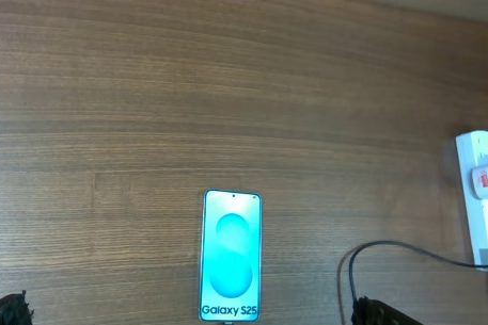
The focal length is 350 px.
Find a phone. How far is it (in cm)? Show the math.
Location: (232, 213)
Opposite edges: (229, 321), (231, 192)
Apparent size = sqrt((231 - 229)^2 + (321 - 192)^2) = 129 px
Actual size ≈ 14.4 cm
Depth = focal length * actual size / apparent size = 350 * 14.4 / 129 = 39.1 cm
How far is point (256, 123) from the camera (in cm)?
44.3
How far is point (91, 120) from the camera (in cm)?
38.8
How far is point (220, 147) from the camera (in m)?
0.423
